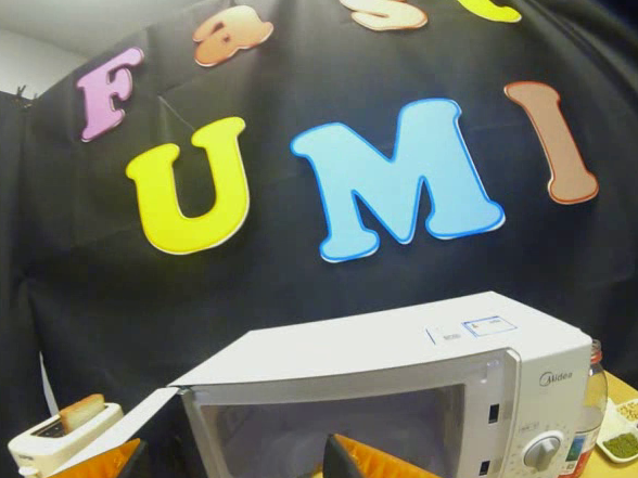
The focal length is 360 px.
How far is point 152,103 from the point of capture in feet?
2.633

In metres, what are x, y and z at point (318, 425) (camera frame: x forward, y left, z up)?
(0.463, -0.012, -0.314)

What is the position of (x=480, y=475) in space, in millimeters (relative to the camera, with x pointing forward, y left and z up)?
(240, -173, -235)

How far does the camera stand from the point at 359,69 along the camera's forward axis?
2.226ft

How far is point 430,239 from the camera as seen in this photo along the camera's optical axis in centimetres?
62.2

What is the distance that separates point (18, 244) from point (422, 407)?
1.127 meters

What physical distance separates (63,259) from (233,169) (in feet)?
1.776

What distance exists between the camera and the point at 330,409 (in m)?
0.491

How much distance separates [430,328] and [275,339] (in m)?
0.199

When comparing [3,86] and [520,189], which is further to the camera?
[3,86]

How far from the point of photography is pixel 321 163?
67.5 centimetres

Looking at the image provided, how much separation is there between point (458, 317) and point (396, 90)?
51.9cm

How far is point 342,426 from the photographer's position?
452mm

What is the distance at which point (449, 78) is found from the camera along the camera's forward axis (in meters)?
0.633

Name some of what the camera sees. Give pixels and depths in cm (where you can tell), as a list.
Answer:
- white toaster (64, 434): 31.1 cm
- round knob (544, 449)
- bottle (585, 431)
- white microwave (400, 377): 25.5 cm
- small tray (637, 429)

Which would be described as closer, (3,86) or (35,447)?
(35,447)

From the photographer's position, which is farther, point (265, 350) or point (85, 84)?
point (85, 84)

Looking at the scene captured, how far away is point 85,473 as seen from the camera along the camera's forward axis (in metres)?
0.077
